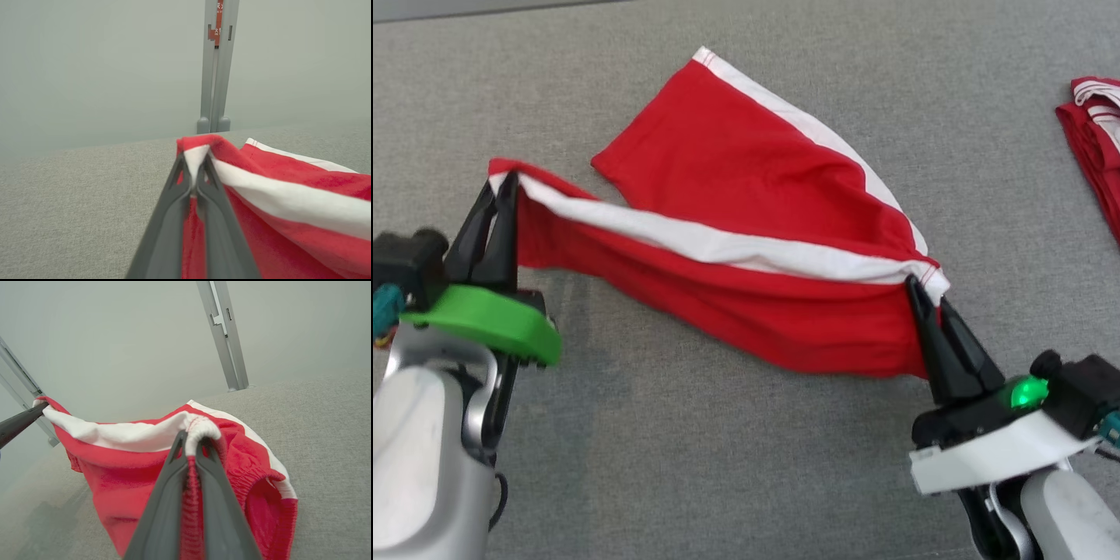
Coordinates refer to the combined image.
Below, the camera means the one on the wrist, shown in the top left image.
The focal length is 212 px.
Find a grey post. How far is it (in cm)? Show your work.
Location: (214, 63)
Edges: (202, 64), (230, 66)
Size in the image = sqrt((230 - 202)^2 + (66 - 64)^2) = 28 px
True size: about 8.1 cm
Distance from the camera = focal length * true size / size in the image = 212 * 8.1 / 28 = 61.3 cm
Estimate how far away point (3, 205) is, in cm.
24.1
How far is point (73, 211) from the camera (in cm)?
23.2
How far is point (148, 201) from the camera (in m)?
0.242
